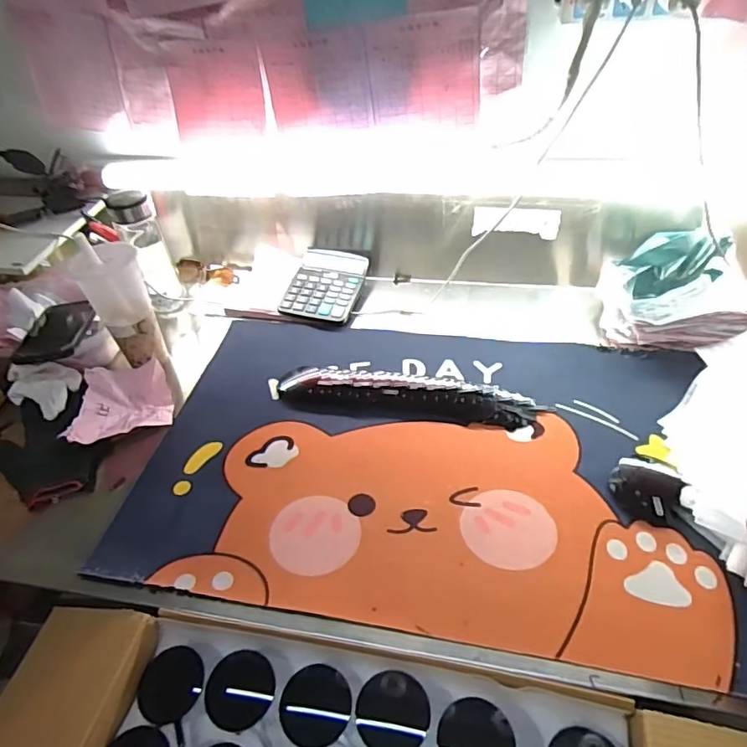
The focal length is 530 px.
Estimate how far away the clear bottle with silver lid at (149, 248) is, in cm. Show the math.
Edge pixels: (121, 190), (173, 317)
True span ≈ 22.5 cm
Span in the image = √((173 - 121)² + (317 - 190)²) = 137 px
Distance from the camera = focal length × true span / span in the image = 530 × 22.5 / 137 = 87.0 cm
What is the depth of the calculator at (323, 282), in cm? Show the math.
Edge pixels: (292, 278), (361, 293)
True span ≈ 11.9 cm
Span in the image = √((361 - 292)² + (293 - 278)²) = 71 px
Distance from the camera = focal length × true span / span in the image = 530 × 11.9 / 71 = 88.8 cm
